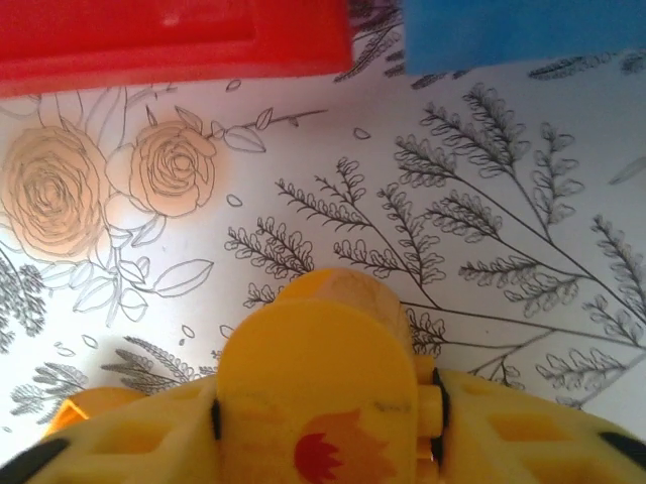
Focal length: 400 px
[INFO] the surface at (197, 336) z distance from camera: 11.2 cm
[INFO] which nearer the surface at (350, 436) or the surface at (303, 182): the surface at (350, 436)
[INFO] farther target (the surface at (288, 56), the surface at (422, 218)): the surface at (422, 218)
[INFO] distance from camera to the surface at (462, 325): 9.6 cm
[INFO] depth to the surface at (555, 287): 9.1 cm
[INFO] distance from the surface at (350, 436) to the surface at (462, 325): 4.1 cm
